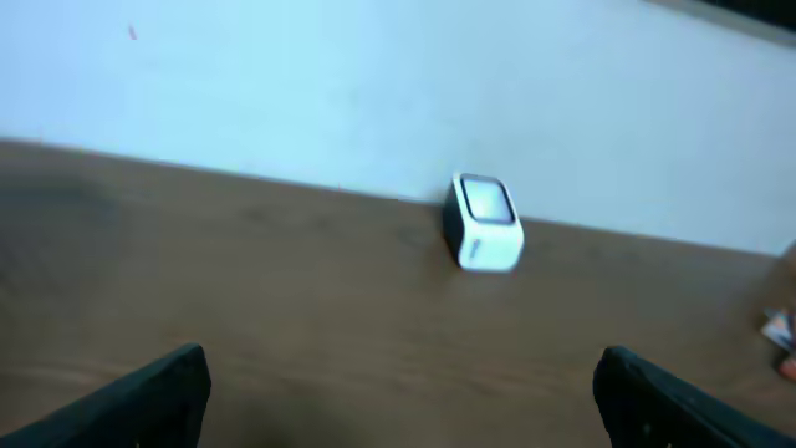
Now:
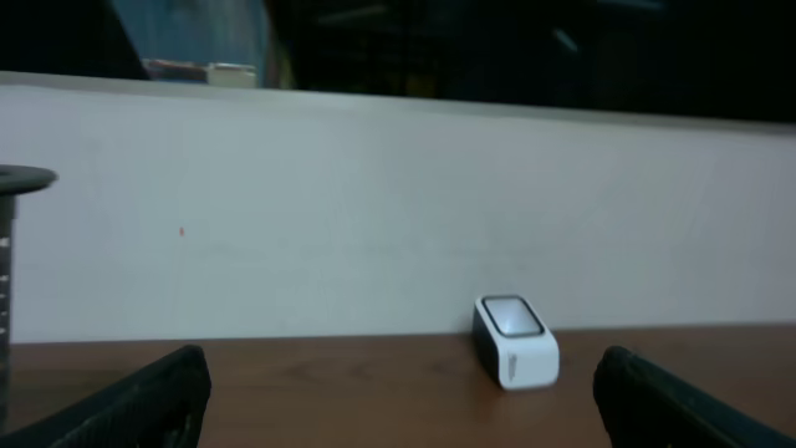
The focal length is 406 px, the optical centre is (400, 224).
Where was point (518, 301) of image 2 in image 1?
[496, 186]
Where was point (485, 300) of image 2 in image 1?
[464, 180]
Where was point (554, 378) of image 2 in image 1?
[512, 266]
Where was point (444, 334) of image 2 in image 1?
[414, 202]
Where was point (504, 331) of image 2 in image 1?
[475, 214]
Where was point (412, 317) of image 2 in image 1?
[385, 180]
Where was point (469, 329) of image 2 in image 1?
[440, 202]
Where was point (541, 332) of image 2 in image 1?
[511, 222]
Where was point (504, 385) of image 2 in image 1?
[462, 264]
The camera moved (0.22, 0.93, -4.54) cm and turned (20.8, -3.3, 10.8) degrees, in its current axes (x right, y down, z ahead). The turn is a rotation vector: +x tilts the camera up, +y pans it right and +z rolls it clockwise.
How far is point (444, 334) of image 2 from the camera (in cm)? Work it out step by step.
Match in image 1: (414, 202)
Lens distortion: small
Without the rotation = (414, 202) rotated by (-20.8, 3.3, -10.8) degrees = (449, 348)
Disparity in y = 348 - 334 = 14 px
Pixels from centre = 348 - 224 = 124 px
Depth = (focal length * move down - pixels from centre * move ahead) / disparity = (406 * 0.93 - 124 * (-4.54)) / 14 = (377.58 - (-562.96)) / 14 = 940.54 / 14 = 67.2 cm
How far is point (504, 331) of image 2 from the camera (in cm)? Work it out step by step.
Match in image 1: (475, 214)
Lens distortion: small
Without the rotation = (475, 214) rotated by (-20.8, 3.3, -10.8) degrees = (515, 349)
Disparity in y = 349 - 331 = 18 px
Pixels from centre = 349 - 224 = 125 px
Depth = (focal length * move down - pixels from centre * move ahead) / disparity = (406 * 0.93 - 125 * (-4.54)) / 18 = (377.58 - (-567.5)) / 18 = 945.08 / 18 = 52.5 cm
